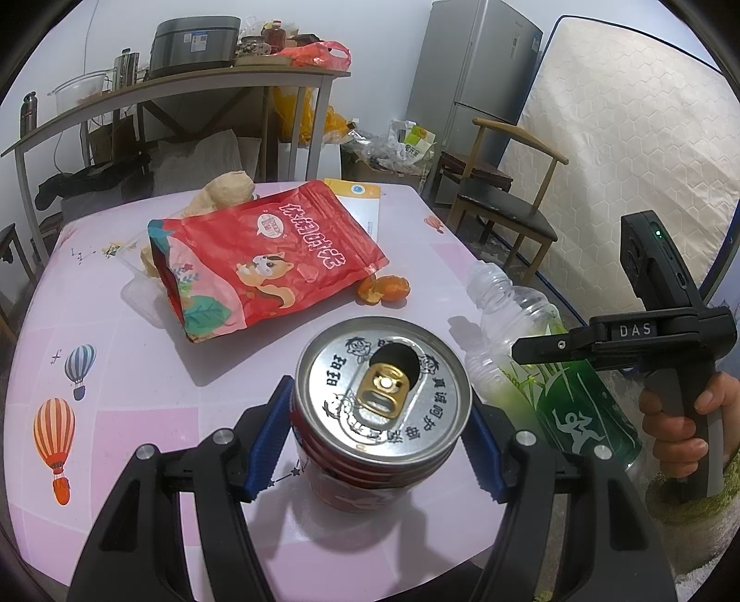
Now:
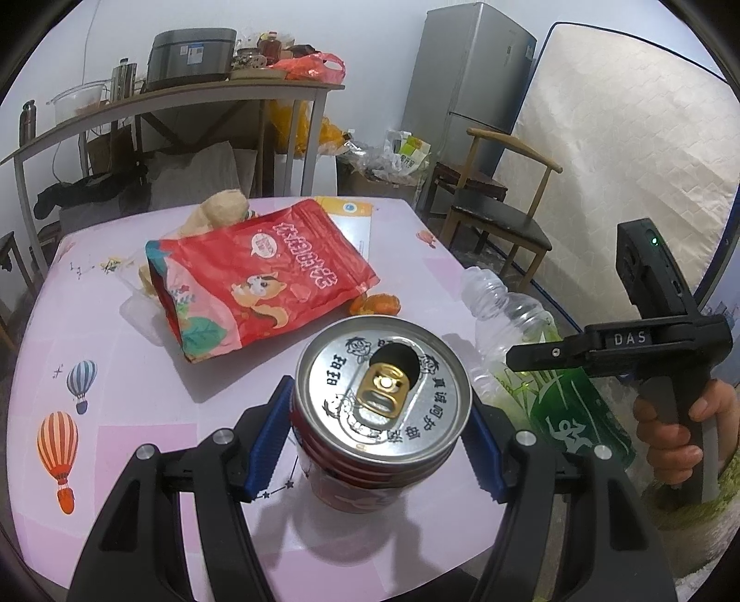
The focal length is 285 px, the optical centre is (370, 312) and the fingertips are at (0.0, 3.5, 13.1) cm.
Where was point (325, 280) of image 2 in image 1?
[333, 261]
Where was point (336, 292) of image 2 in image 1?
[345, 273]
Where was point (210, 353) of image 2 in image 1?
[213, 332]
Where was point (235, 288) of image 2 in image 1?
[240, 267]
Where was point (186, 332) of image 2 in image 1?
[189, 310]
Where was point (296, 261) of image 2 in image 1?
[303, 242]
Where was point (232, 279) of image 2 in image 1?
[238, 258]
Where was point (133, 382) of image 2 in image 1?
[133, 366]
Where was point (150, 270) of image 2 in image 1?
[152, 250]
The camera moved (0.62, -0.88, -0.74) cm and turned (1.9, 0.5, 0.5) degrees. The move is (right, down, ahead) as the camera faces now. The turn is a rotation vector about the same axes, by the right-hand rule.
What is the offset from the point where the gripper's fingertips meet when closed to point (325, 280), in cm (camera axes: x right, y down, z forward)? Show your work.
Match in image 1: (333, 261)
Lens distortion: small
Corrected for the turn = (333, 261) rotated by (-1.9, -0.5, -0.5) degrees = (330, 271)
Disparity in y = 271 - 280 = -9 px, too small to triangulate
Estimated depth ≈ 28.2 cm
Right of the camera = (x - centre x) × depth / focal length = (325 - 370) × 28.2 / 285 = -4.5 cm
Down from the camera = (y - centre y) × depth / focal length = (280 - 312) × 28.2 / 285 = -3.2 cm
From the fingertips = (right, down, depth) - fingertips = (-4.5, -3.2, 28.2) - (0.0, 3.5, 13.1) = (-4.5, -6.7, 15.1) cm
Between the fingers? no
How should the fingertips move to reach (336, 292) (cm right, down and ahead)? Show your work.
Match in image 1: (345, 273)
Lens distortion: small
Corrected for the turn = (345, 273) rotated by (-1.9, -0.5, -0.5) degrees = (342, 283)
Disparity in y = 283 - 292 = -9 px, too small to triangulate
Estimated depth ≈ 28.1 cm
Right of the camera = (x - centre x) × depth / focal length = (336 - 370) × 28.1 / 285 = -3.4 cm
Down from the camera = (y - centre y) × depth / focal length = (292 - 312) × 28.1 / 285 = -2.0 cm
From the fingertips = (right, down, depth) - fingertips = (-3.4, -2.0, 28.1) - (0.0, 3.5, 13.1) = (-3.4, -5.5, 15.0) cm
Between the fingers? no
